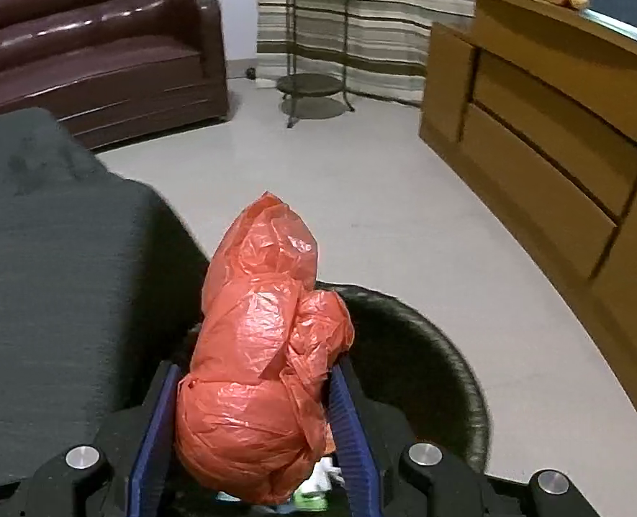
How far from the camera would you say the surface at (x=204, y=121) is? (in centimetres)
Around 176 centimetres.
How far from the camera would you say the crumpled red plastic bag at (x=260, y=356) is? (in centimetres)
Around 11 centimetres.
How far from the camera would you say the surface at (x=124, y=70) is? (in centimetres)
Around 142 centimetres.
How far from the camera would you say the black bin at (x=455, y=370) is? (in centimetres)
Around 29 centimetres.
